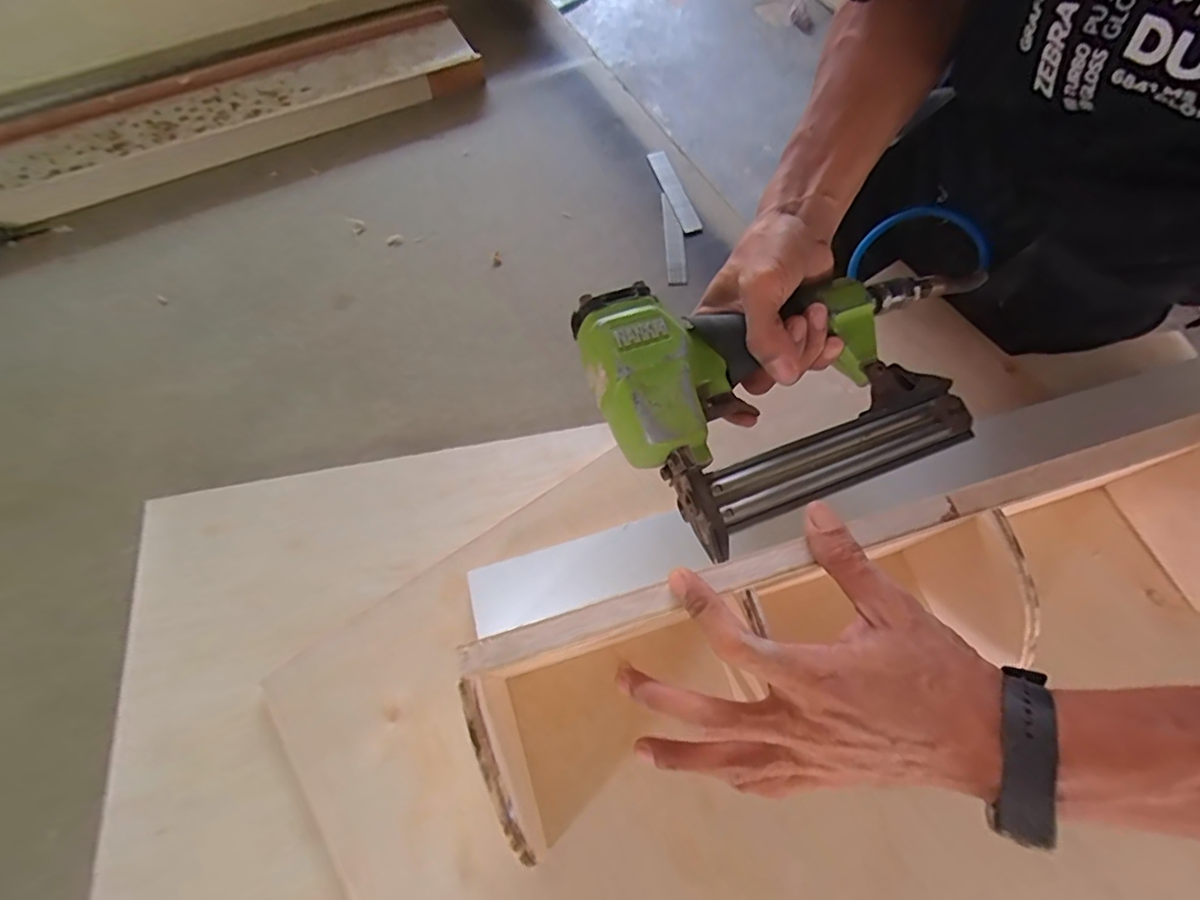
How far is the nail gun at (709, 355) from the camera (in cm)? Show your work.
Edges: (604, 418), (972, 418)
Physical size ≈ 23.0 cm
Size in pixels = 972 - 604 = 368 px
Focal length ≈ 530 px
Distance = focal length · physical size / size in pixels = 530 · 23.0 / 368 = 33.1 cm
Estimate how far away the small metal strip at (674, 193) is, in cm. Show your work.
Edges: (654, 151), (696, 233)
Physical size ≈ 9.6 cm
Size in pixels = √((696 - 654)² + (233 - 151)²) = 92 px
Distance = focal length · physical size / size in pixels = 530 · 9.6 / 92 = 55.3 cm
